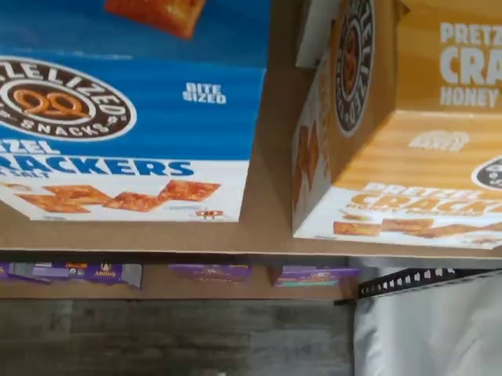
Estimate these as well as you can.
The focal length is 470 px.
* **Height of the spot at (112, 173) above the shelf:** 113 millimetres.
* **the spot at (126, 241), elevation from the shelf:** 0 millimetres.
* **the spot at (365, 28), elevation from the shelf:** 195 millimetres.
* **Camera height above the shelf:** 329 millimetres.
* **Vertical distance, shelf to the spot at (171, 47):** 212 millimetres.
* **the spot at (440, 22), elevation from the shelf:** 217 millimetres.
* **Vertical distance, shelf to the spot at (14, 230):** 0 millimetres.
